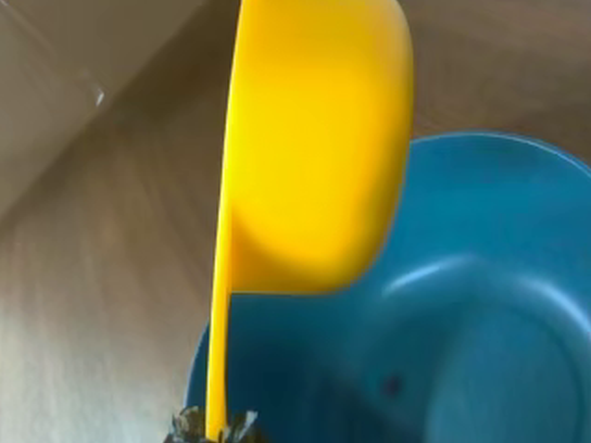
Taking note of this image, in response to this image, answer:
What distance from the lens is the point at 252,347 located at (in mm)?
270

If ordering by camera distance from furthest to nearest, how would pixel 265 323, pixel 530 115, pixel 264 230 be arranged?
pixel 530 115 → pixel 265 323 → pixel 264 230

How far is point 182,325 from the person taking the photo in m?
0.452

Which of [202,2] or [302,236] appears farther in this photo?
[202,2]

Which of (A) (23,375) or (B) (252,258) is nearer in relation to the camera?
(B) (252,258)

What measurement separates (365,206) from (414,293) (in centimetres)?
18.3

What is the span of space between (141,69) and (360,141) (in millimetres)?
878

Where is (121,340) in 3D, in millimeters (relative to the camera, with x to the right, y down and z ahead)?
(-146, 99, 490)

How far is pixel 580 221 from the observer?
0.205 metres

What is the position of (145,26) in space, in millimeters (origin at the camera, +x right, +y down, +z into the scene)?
(-230, -297, 897)

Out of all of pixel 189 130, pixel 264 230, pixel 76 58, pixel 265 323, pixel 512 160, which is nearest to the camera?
pixel 264 230

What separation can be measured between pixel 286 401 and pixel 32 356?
40.3 centimetres

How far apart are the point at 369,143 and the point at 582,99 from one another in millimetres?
293

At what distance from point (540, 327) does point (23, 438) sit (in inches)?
17.25

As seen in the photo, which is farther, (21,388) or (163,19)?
(163,19)

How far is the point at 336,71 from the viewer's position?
105mm

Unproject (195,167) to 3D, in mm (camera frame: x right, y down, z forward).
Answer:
(-101, -54, 597)

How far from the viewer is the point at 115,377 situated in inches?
18.29

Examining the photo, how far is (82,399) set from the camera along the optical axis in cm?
47.4

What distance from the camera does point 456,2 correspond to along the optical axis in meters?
0.490

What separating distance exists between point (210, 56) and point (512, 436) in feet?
2.087

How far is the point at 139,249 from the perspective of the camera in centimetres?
57.0

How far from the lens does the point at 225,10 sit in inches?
32.87
